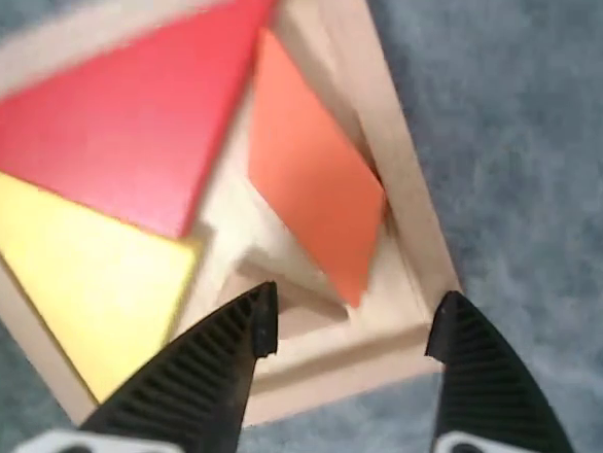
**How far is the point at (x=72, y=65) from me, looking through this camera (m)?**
0.112 m

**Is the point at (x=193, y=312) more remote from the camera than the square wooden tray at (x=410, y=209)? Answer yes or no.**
yes

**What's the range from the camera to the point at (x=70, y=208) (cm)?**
12.4 cm

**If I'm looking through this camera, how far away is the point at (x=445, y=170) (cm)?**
12.1 cm

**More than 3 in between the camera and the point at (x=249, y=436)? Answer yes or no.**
yes

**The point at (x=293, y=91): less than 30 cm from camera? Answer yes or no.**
yes

